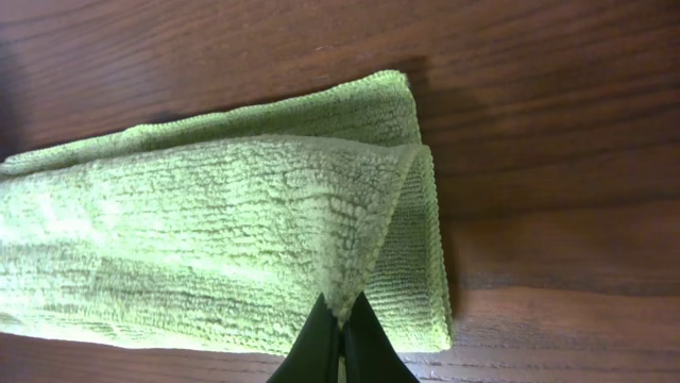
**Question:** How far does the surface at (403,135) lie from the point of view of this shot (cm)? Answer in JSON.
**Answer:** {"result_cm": 13.8}

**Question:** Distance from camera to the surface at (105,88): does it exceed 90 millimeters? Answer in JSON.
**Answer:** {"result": true}

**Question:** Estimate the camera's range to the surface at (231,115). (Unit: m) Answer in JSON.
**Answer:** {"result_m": 0.172}

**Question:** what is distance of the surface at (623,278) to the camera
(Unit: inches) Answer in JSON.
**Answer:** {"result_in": 4.4}

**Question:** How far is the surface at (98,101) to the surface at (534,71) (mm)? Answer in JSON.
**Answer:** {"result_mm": 242}

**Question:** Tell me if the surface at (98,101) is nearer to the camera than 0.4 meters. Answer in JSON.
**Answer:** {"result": true}

